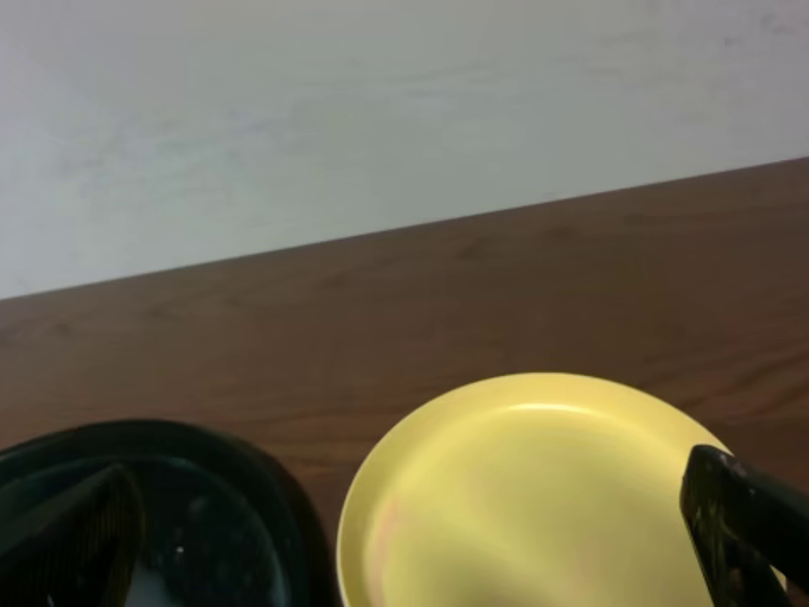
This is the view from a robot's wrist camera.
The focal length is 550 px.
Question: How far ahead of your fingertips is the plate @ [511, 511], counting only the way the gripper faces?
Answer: roughly 5.4 inches

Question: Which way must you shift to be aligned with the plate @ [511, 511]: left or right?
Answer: right

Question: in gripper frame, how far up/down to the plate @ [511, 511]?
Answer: down 5.5 inches

